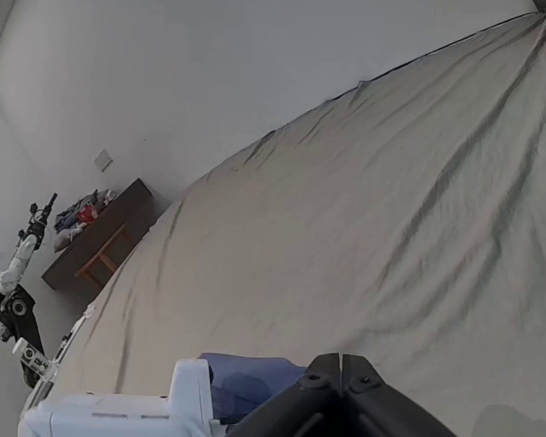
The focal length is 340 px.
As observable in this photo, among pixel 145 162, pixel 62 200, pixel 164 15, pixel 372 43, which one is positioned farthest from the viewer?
pixel 62 200

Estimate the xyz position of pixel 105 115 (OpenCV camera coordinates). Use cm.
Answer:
(-103.1, -60.3, 183.8)

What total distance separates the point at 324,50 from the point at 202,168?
92.9 centimetres

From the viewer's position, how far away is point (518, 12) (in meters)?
0.889

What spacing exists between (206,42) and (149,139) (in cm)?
68.0

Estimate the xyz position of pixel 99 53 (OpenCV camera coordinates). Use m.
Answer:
(-1.014, -0.893, 1.605)

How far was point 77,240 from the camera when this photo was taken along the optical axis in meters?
1.664

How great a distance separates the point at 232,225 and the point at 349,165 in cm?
33.4

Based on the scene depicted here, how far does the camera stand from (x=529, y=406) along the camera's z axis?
5.97 inches

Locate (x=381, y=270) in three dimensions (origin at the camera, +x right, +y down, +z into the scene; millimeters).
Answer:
(121, 60, 363)

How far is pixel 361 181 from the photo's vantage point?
0.575m

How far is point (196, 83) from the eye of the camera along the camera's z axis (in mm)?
1552

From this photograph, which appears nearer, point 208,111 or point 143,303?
point 143,303

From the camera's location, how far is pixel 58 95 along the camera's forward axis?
6.107 feet

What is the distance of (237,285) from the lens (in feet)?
1.859

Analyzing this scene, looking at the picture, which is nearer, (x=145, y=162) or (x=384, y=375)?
(x=384, y=375)

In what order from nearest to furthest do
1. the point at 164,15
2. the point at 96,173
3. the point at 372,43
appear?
the point at 372,43, the point at 164,15, the point at 96,173

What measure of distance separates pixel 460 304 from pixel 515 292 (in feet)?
0.164

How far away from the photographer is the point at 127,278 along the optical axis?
115.7 centimetres

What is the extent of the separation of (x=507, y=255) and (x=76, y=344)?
1.215 meters

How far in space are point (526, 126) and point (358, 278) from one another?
330 millimetres

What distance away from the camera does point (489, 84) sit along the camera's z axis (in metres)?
0.553

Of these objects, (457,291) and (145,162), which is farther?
(145,162)
